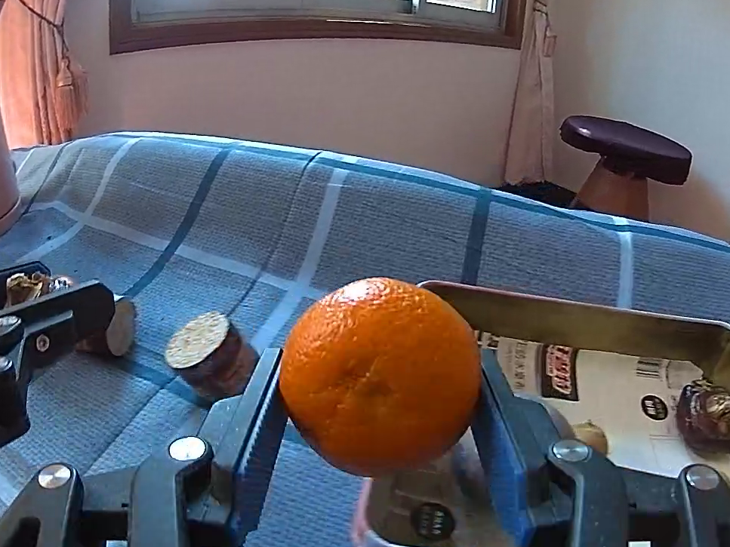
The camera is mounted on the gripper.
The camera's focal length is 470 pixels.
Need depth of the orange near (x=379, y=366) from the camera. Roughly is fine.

approx. 0.09 m

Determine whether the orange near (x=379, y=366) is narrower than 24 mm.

nope

